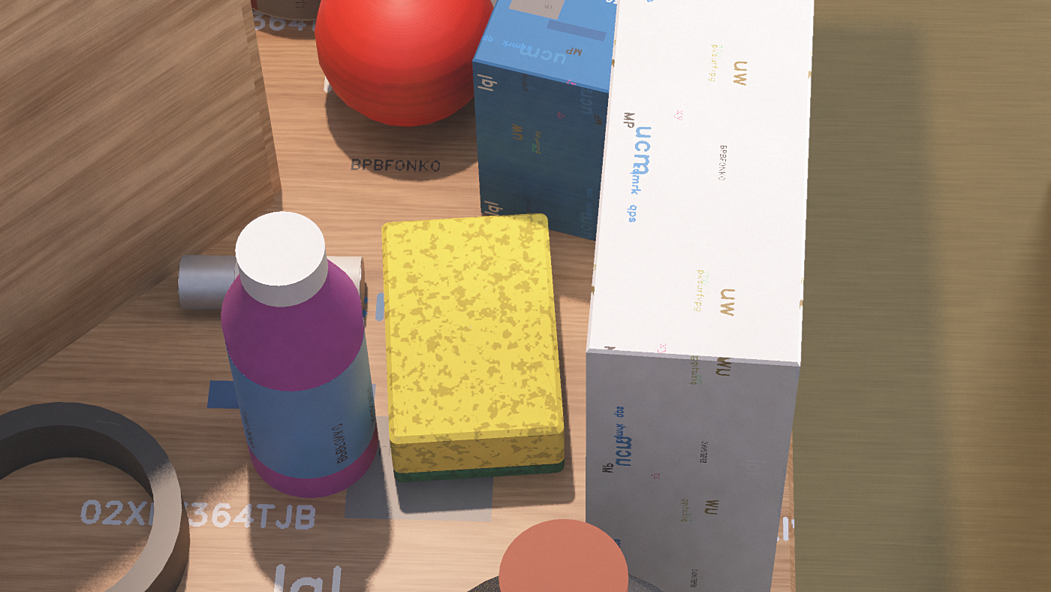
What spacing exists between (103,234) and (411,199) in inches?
5.19

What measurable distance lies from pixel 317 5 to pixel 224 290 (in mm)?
146

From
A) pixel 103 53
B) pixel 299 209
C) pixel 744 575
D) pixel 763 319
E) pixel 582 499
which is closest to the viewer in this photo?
pixel 763 319

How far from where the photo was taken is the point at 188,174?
990 millimetres

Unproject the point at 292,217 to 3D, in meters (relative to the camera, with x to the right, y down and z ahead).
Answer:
(-0.079, -0.026, 0.884)

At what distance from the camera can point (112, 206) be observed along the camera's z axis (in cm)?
96.9

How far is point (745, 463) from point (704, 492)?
2.0cm

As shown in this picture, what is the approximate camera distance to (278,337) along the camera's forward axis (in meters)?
0.889

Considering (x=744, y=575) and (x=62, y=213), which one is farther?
(x=62, y=213)

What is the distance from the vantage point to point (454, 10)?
101.9cm

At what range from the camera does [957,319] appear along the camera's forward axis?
1.915 metres

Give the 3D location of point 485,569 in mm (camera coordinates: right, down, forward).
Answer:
(-15, 99, 954)

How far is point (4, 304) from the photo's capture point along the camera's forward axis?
963 mm

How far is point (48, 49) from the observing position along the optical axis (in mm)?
883

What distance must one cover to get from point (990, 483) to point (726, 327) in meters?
1.227

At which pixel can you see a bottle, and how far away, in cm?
(299,360), 89.4 cm

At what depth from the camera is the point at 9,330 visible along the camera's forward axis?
0.976 metres

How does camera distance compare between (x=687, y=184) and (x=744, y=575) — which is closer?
(x=687, y=184)
